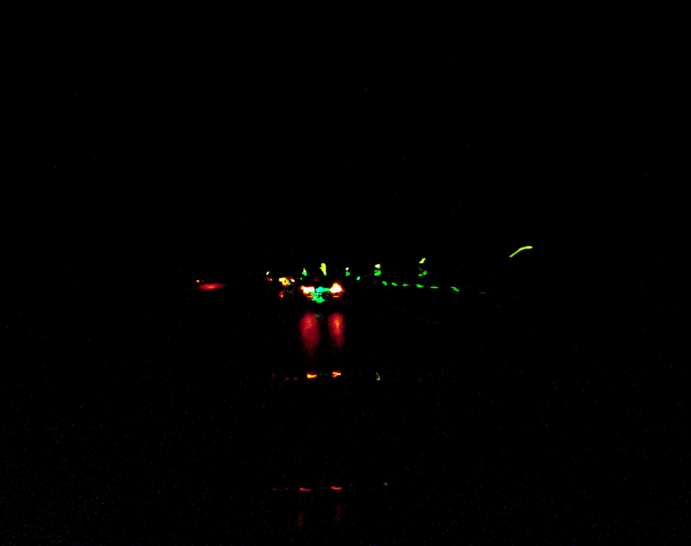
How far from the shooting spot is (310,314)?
1078 cm

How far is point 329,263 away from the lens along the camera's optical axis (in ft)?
129

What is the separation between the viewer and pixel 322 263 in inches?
1549

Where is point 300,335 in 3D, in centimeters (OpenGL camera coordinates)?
(-136, -173, -705)

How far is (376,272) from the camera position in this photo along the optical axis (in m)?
24.7

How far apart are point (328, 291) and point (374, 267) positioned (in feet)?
46.0

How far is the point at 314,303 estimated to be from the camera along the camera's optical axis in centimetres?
1090

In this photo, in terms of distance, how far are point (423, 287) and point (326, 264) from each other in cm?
2464

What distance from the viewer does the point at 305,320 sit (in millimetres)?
9544

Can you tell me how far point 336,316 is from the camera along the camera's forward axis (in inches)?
417

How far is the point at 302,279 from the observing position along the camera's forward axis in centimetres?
4604

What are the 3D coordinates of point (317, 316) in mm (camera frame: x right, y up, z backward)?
(-1372, -1850, -10660)

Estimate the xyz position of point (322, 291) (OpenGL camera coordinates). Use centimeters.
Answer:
(-118, -84, -1107)

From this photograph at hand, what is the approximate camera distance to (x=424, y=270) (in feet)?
55.5

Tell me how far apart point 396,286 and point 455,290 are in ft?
24.1
